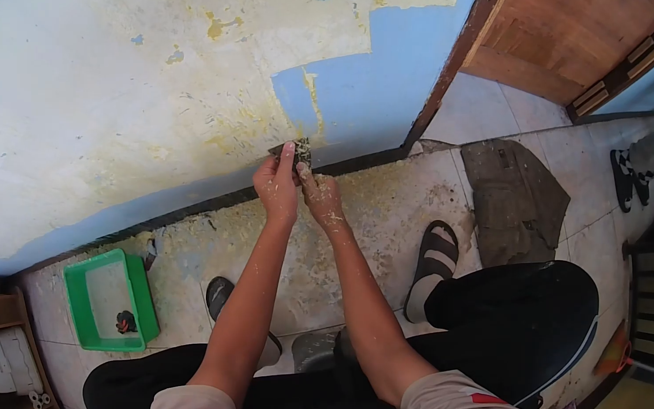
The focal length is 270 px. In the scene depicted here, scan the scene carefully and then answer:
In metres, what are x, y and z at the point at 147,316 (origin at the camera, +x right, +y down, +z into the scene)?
(-0.510, 0.318, 0.600)

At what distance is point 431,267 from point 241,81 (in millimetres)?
576

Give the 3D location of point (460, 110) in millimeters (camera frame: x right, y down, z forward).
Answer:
(423, -300, 747)

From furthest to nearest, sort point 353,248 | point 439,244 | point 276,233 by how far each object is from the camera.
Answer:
point 439,244 → point 353,248 → point 276,233

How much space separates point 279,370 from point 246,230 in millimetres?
408

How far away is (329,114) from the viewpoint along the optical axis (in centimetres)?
39.4

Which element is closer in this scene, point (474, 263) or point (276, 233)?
point (276, 233)

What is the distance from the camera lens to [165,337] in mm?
667

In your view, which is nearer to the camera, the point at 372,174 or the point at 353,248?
the point at 353,248

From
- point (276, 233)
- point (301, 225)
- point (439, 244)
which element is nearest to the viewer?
point (276, 233)

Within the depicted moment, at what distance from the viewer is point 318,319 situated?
2.198 ft

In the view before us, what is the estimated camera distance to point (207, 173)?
0.472 metres

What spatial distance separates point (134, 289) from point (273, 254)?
509 mm

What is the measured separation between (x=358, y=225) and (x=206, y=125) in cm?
48.5

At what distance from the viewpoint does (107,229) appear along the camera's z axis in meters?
0.585

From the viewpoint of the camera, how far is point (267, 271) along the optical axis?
40.1 centimetres

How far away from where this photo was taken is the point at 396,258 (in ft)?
2.265

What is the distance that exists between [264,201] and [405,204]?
1.357 feet

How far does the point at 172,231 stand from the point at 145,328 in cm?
30.7

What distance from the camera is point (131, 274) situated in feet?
1.972

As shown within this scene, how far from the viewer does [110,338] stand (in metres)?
0.662

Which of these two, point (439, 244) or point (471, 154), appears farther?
point (471, 154)

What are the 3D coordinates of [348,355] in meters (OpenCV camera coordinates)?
(0.043, 0.284, 0.456)
